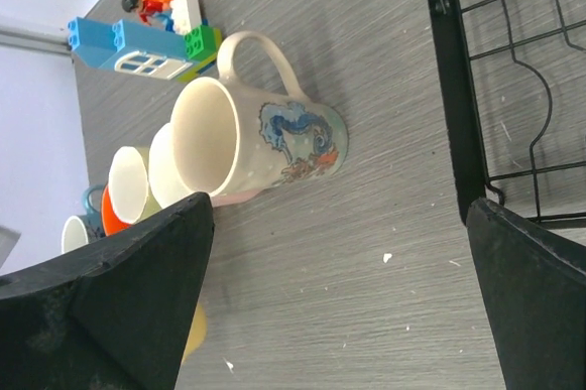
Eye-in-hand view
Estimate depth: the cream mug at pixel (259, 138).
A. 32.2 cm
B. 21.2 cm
A. 32.2 cm
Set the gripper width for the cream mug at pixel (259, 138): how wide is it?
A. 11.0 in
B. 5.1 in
B. 5.1 in
